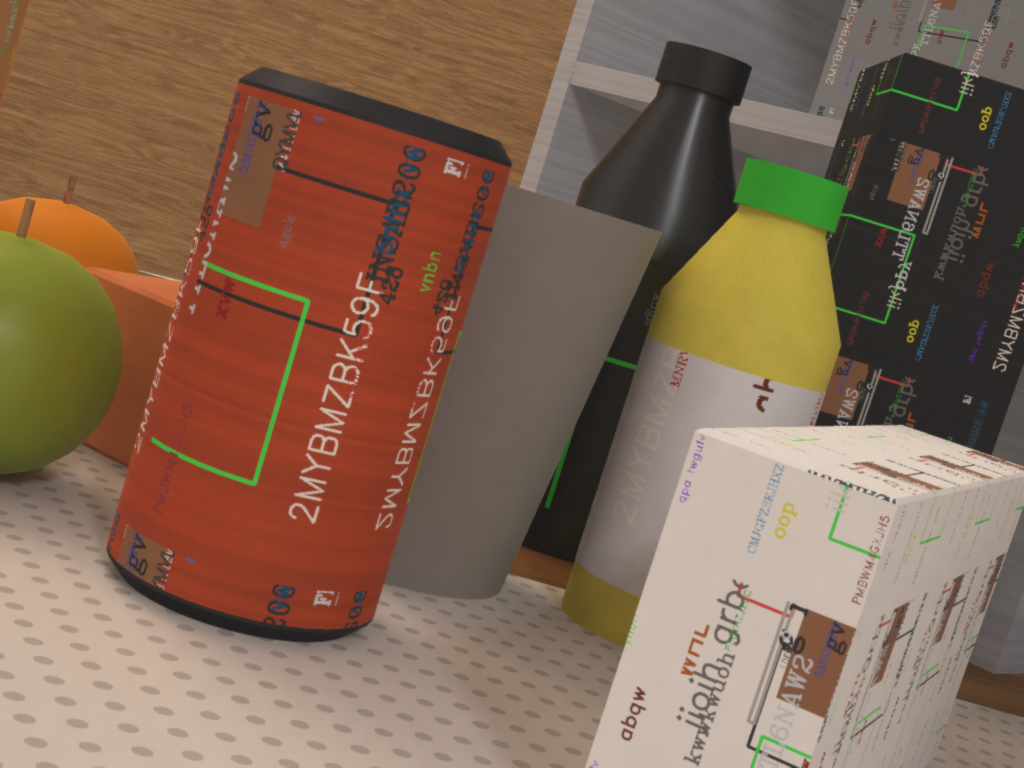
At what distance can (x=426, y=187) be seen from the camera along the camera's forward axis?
348 mm

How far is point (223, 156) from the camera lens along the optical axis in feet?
1.183

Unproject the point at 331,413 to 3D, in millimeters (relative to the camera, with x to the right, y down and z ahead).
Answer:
(-39, 6, 352)

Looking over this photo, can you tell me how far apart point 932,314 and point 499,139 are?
3505 mm

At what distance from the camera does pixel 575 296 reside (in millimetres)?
426

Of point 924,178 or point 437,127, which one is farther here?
point 924,178

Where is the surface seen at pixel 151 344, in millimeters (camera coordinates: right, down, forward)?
(-106, -12, 472)

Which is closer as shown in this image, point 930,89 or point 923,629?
point 923,629

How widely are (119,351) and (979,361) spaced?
0.886ft

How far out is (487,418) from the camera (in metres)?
0.428

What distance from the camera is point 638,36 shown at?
2.500 ft

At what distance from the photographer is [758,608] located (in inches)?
10.93

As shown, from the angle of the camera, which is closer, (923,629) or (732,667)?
(732,667)

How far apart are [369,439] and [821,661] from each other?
12.5 centimetres

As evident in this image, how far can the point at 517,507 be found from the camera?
446 millimetres

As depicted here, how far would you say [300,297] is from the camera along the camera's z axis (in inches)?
13.64

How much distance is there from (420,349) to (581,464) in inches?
6.99
